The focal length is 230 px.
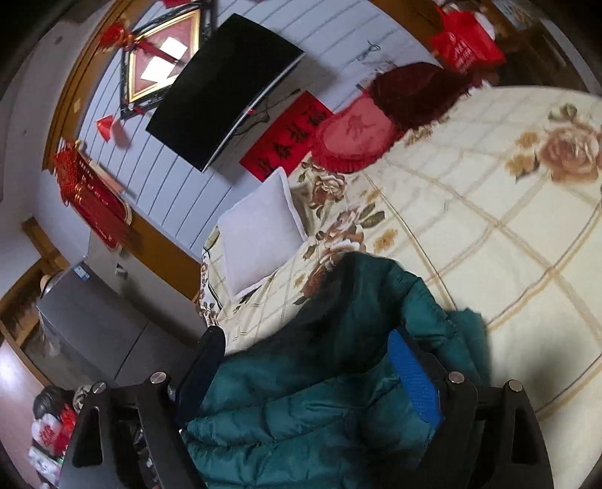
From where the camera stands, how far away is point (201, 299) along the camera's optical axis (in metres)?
1.097

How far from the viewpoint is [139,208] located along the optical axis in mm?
1180

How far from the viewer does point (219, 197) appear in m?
1.150

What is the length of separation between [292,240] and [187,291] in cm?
105.7

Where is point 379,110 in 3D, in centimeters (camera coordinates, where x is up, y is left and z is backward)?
(64.6, -31.4, -76.5)

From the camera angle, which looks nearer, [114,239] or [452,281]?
[452,281]

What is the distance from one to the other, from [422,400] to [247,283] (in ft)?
2.764

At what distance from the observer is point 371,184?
0.598 meters

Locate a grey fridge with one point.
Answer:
(94, 327)

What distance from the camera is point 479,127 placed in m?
0.310

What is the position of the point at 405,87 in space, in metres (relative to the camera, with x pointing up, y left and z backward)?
(0.764, -0.437, -0.700)

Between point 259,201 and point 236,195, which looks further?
point 236,195

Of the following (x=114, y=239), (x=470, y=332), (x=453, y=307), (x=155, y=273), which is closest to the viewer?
(x=470, y=332)

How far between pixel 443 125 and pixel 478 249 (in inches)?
18.28

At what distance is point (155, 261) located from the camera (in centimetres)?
134.8

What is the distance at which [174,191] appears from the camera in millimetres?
1128

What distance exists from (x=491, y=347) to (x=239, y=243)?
85.7 cm

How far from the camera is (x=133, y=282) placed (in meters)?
1.504
